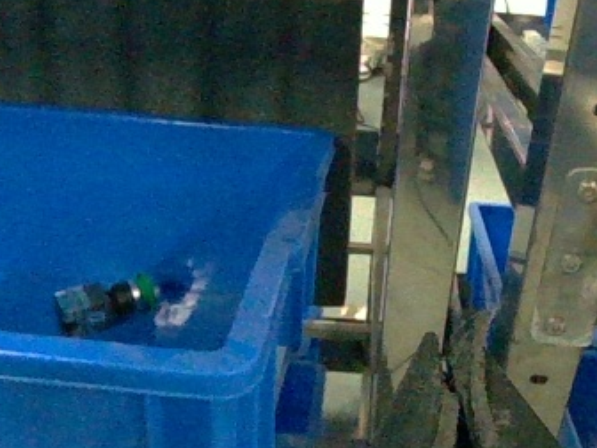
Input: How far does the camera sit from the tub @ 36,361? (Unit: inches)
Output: 12.1 inches.
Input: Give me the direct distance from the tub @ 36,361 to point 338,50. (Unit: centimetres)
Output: 36.6 centimetres.
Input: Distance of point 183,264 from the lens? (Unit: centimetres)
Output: 66.2 centimetres.
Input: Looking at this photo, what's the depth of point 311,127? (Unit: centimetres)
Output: 60.7 centimetres.
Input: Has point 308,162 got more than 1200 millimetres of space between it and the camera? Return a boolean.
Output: False
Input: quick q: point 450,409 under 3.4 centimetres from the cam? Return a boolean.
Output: False
